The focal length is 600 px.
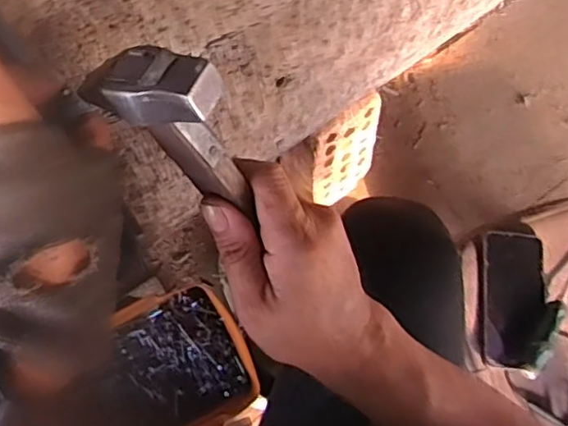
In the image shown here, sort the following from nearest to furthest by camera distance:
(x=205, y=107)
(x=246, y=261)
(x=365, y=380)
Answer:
(x=205, y=107)
(x=246, y=261)
(x=365, y=380)

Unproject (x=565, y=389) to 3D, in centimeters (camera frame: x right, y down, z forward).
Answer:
(31.7, 19.9, 76.7)

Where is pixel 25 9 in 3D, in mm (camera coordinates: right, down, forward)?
(-140, -110, 305)

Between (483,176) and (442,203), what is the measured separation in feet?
0.255

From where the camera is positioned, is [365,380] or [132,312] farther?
[132,312]

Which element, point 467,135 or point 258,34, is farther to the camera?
point 467,135

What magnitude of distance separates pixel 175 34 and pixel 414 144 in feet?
2.355

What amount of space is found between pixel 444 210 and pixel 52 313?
2.710 feet

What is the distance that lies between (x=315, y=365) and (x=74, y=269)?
15.5 centimetres

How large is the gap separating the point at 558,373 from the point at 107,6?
0.677 metres

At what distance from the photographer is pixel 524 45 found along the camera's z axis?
3.506 ft

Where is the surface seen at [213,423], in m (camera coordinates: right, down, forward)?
(-0.062, 0.181, 0.536)

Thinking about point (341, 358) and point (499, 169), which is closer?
point (341, 358)

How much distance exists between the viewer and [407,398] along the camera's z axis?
1.234ft

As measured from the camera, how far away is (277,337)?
13.69 inches

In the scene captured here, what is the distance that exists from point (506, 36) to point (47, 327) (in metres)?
0.989

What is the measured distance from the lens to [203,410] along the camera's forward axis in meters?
0.533

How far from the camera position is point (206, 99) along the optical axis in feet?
0.809

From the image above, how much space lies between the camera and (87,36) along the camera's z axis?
0.328 metres

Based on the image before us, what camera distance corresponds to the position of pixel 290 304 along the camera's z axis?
0.336 metres

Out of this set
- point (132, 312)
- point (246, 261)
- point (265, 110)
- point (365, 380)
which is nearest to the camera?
point (246, 261)

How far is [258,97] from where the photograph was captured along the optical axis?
1.425 feet

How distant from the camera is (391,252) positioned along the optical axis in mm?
546
